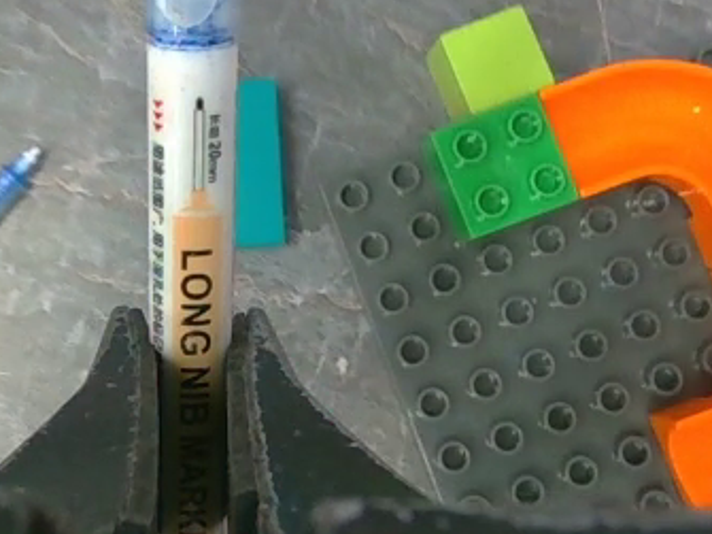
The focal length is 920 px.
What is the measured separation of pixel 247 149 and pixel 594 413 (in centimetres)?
12.4

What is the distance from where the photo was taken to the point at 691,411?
27.0 cm

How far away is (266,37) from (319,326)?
0.091 metres

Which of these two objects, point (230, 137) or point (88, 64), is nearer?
point (230, 137)

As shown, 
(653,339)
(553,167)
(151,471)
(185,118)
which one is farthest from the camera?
(653,339)

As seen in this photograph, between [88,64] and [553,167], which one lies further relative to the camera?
[88,64]

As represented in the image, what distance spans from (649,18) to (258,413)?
0.236 meters

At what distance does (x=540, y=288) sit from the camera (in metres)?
0.277

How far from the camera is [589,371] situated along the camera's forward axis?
277 mm

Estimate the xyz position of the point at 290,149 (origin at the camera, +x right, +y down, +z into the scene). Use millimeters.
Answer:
(-21, -36, 281)

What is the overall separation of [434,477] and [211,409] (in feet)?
0.590

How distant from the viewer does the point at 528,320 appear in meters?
0.274

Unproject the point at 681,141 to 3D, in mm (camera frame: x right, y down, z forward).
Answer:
(87, -34, 264)

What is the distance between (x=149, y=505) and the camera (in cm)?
7.4

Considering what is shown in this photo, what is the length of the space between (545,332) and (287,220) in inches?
3.19

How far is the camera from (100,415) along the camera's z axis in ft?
0.318

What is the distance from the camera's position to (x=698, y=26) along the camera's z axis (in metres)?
0.295

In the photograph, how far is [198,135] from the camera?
0.108m

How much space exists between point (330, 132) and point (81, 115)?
0.254ft

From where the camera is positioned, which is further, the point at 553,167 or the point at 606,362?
the point at 606,362

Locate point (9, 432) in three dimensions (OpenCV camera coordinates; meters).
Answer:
(-0.106, 0.051, 0.269)

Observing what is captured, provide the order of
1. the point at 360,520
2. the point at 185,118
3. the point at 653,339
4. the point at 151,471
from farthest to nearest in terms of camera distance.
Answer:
the point at 653,339, the point at 185,118, the point at 151,471, the point at 360,520

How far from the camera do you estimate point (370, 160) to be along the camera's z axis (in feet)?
0.930
